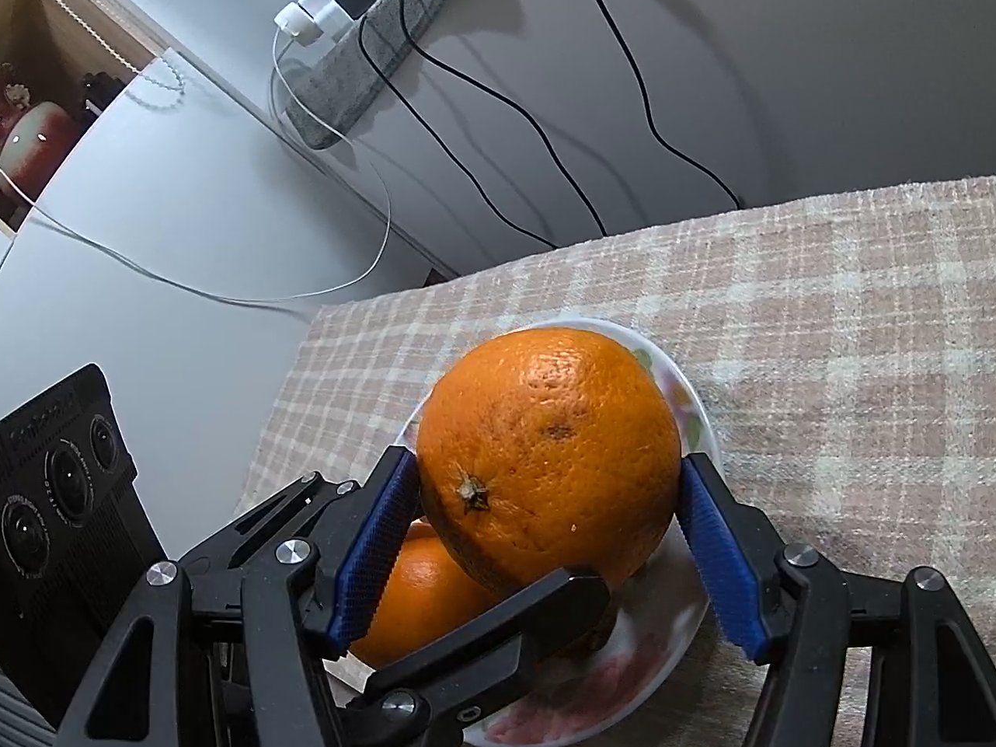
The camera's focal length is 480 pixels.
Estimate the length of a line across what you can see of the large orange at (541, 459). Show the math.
Actual span ≈ 6.1 cm
Opposite edges: (420, 466), (680, 453)
Apparent span = √((680 - 420)² + (466 - 453)²) = 260 px
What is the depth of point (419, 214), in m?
0.605
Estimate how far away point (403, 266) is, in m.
0.664
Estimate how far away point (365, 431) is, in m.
0.329
